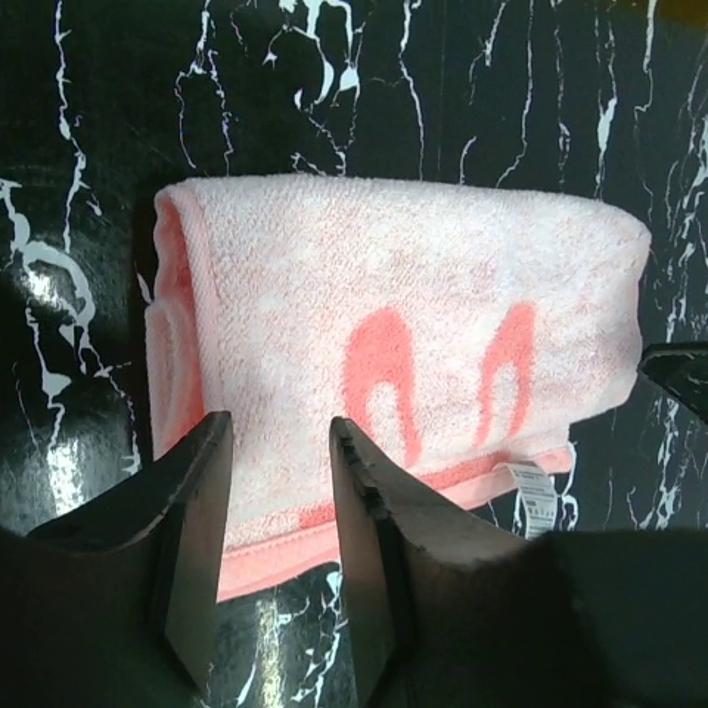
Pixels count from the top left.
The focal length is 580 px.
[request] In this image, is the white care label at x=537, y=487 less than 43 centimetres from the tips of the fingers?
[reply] yes
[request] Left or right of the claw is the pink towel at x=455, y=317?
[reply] right
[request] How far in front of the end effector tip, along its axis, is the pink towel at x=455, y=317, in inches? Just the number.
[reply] 3.1
